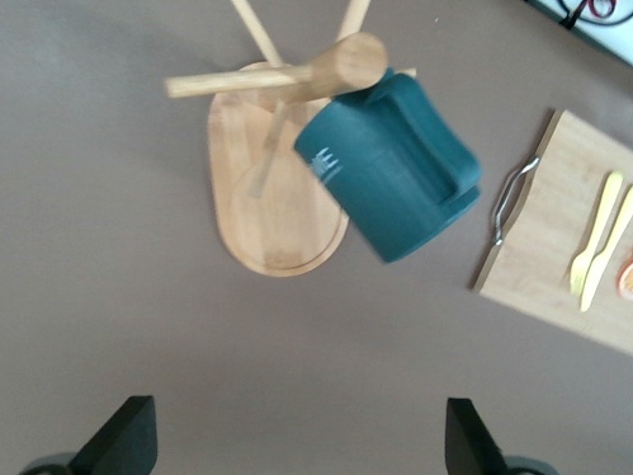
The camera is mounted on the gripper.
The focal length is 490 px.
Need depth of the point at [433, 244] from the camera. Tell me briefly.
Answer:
I'd say 57.7 centimetres.
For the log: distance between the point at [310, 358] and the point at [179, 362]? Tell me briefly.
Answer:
roughly 14.5 centimetres
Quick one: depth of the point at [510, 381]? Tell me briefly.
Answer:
64.8 centimetres from the camera.
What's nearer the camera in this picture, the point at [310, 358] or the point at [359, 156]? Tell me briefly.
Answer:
The point at [359, 156], by the look of it.
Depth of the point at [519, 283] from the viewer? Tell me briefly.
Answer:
About 60.0 centimetres from the camera.
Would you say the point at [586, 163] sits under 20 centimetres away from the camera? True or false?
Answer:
False
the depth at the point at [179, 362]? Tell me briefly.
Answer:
It's about 52.9 centimetres away.
